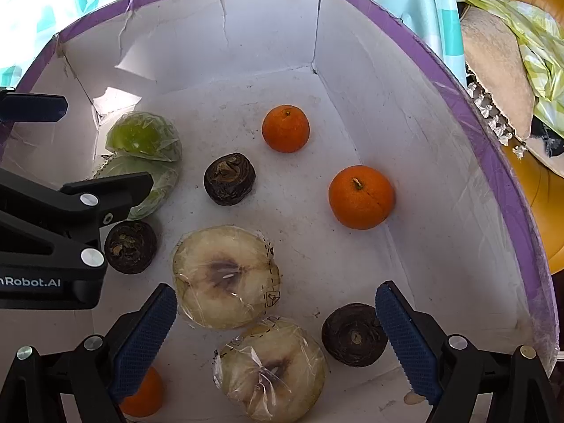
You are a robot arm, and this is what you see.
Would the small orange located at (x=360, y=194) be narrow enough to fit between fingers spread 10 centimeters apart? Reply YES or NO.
YES

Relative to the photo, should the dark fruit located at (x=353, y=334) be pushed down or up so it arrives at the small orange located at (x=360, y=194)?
up

